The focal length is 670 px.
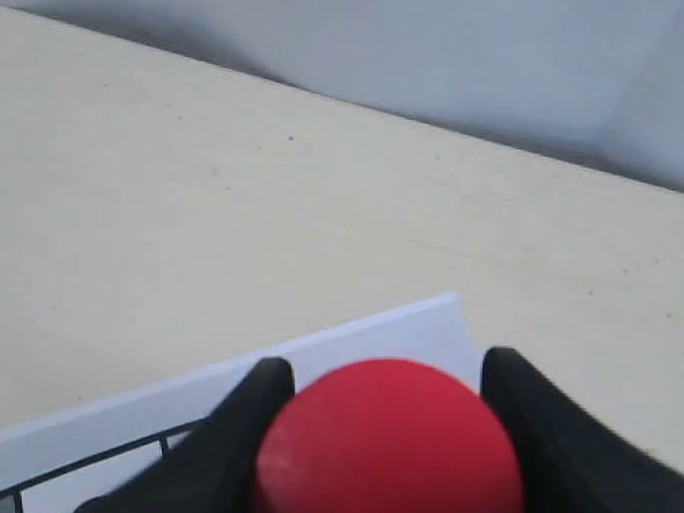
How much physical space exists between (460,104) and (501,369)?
16.9 centimetres

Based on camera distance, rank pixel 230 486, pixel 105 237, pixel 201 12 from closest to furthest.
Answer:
pixel 230 486 < pixel 105 237 < pixel 201 12

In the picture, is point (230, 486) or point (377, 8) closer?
point (230, 486)

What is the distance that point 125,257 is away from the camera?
24.4 cm

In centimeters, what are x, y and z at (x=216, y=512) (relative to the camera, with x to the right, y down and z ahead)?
(-1.3, 2.6, 6.9)

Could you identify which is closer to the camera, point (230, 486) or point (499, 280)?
point (230, 486)

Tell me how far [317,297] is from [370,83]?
0.300 feet

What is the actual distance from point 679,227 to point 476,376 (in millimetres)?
90

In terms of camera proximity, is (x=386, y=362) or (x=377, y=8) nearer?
(x=386, y=362)

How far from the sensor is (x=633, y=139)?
0.24m

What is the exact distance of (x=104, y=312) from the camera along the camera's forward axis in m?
0.24

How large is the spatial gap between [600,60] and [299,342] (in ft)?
0.43

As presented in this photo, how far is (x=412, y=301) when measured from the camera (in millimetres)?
228

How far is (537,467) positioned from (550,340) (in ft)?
0.46

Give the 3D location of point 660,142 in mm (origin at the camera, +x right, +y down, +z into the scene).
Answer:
(112, -40, 234)

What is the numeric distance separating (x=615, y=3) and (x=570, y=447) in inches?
6.02

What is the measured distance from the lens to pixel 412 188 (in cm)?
24.6

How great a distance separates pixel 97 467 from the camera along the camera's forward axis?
0.701 ft

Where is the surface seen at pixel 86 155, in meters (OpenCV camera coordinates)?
(-0.099, -0.039, 0.265)

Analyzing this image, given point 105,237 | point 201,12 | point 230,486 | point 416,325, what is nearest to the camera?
point 230,486

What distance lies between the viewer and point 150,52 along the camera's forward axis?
0.28 m

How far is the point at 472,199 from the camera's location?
0.24 m

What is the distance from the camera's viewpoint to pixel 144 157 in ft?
0.86
